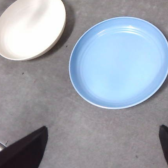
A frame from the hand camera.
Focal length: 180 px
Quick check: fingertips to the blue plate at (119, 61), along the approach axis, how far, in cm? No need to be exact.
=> 25 cm
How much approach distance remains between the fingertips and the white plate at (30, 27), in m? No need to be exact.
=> 0.38 m
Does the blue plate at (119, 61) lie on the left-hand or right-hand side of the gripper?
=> right
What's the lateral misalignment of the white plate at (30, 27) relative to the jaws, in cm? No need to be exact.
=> 19 cm to the left
